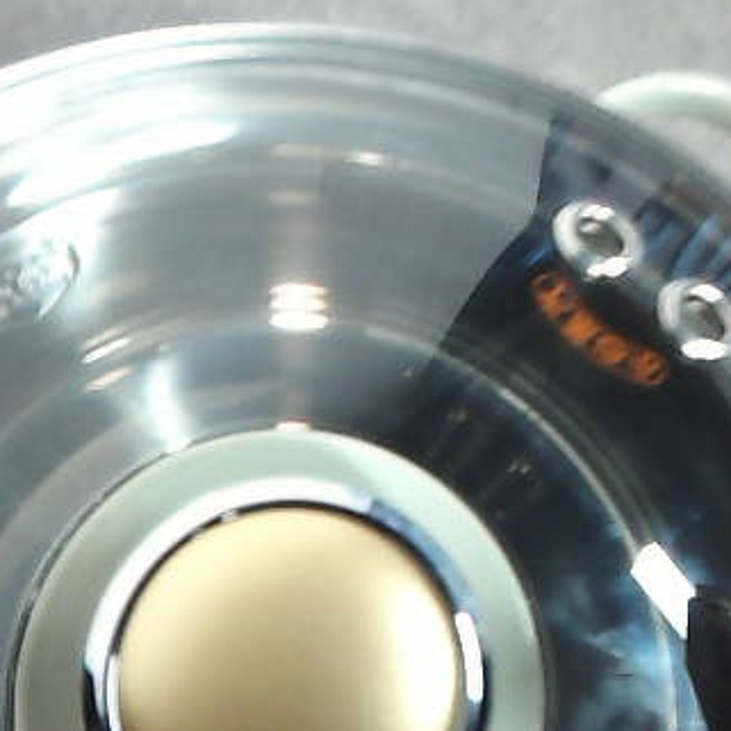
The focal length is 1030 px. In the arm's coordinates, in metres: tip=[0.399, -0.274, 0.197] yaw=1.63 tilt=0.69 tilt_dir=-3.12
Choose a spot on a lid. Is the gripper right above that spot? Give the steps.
Lid: at (294, 483)
Spot straight below the gripper: (339, 624)
Offset right in the image: about -0.006 m
Offset up in the image: about 0.016 m
Image right, in the arm's axes = (cos(yaw), sin(yaw)) = (cos(1.63), sin(1.63)) = (-0.059, 0.998)
Image up, in the arm's axes = (-sin(yaw), cos(yaw)) = (-0.998, -0.059)
Move = offset right * image right + offset up * image up = -0.006 * (-0.059, 0.998) + 0.016 * (-0.998, -0.059) = (-0.016, -0.007) m
New position = tip + move = (0.399, -0.274) + (-0.016, -0.007) = (0.383, -0.281) m
Distance to move = sqrt((-0.016)^2 + (-0.007)^2) = 0.017 m
Lined up (within 0.02 m)? 0.017 < 0.02, so yes
